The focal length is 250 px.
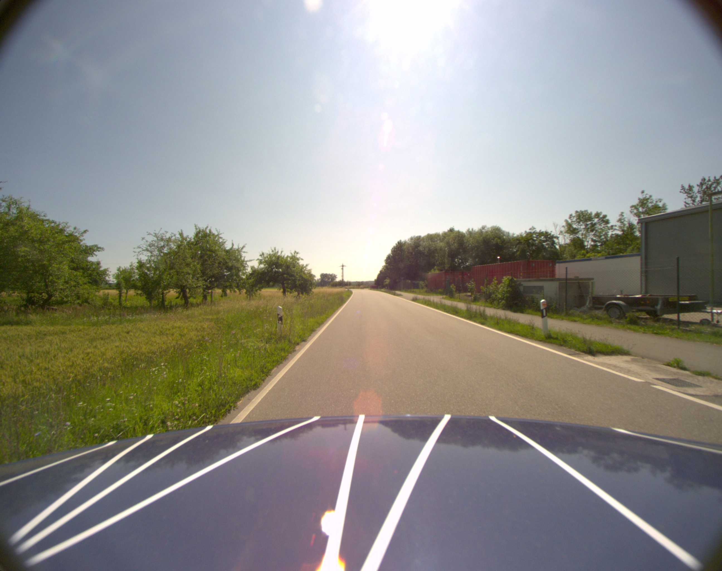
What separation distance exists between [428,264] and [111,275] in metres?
59.2

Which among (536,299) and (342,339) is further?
(536,299)

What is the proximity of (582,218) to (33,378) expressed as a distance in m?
69.0

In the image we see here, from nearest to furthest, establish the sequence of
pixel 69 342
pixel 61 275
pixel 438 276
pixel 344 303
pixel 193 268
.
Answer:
1. pixel 69 342
2. pixel 61 275
3. pixel 193 268
4. pixel 344 303
5. pixel 438 276

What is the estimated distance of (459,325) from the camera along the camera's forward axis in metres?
10.1

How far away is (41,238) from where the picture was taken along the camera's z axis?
13313 mm

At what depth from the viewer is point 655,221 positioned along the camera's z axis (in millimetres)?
13115

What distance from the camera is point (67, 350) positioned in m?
5.73

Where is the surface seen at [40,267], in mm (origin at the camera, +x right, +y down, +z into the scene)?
(-18083, -1181, 14229)

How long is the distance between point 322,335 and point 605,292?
19.9 meters

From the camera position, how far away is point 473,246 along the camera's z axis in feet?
194

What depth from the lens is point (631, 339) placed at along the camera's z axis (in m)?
7.02

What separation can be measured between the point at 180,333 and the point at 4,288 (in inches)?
565

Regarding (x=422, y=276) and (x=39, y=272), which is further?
(x=422, y=276)

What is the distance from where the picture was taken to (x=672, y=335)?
6987mm

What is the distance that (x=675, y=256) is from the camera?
12.5 metres

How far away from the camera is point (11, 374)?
359 cm

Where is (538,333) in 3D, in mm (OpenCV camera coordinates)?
(5464, 1394, 7862)

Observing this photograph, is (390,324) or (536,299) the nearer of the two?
(390,324)

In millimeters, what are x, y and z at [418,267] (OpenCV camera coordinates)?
(14991, -5621, 67731)

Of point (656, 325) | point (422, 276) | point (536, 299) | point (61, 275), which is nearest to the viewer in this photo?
point (656, 325)

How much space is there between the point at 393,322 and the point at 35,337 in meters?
12.0

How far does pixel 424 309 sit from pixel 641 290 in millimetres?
11554
